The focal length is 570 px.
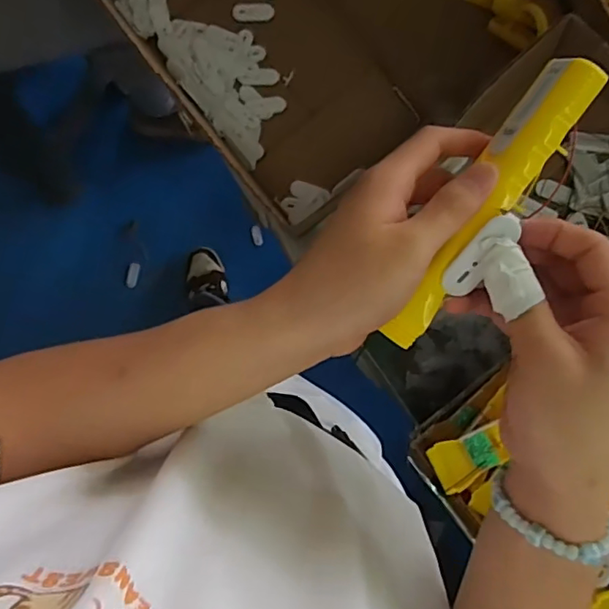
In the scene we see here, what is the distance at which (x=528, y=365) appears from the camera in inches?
9.92

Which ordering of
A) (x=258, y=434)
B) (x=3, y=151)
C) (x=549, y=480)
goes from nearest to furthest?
(x=549, y=480) → (x=258, y=434) → (x=3, y=151)

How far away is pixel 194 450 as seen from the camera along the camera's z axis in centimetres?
31.4

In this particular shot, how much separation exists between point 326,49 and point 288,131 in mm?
115

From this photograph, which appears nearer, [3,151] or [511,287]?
[511,287]

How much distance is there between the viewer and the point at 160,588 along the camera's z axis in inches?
8.67

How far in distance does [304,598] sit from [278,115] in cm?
57.6

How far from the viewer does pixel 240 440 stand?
1.140 ft

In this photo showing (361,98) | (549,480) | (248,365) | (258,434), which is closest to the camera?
(549,480)

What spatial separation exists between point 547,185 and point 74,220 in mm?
1167

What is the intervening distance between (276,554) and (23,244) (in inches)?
53.82

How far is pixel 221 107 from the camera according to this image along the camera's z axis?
0.691m

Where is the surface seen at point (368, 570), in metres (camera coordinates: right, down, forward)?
(0.035, 0.144, 0.307)

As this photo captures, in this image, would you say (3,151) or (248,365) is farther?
(3,151)

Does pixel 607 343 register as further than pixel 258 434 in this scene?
No

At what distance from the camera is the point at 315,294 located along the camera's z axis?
26.5 cm

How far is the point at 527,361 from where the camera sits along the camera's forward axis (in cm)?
25.3

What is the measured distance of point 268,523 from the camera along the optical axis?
0.280 m

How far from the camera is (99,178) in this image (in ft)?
4.673

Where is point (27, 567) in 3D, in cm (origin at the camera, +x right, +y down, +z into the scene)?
(-9.7, 9.3, 20.9)

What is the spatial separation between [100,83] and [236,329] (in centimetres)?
127.8

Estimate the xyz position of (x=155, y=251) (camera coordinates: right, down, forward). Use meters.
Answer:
(-0.361, -0.130, 1.429)

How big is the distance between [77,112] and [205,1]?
30.97 inches
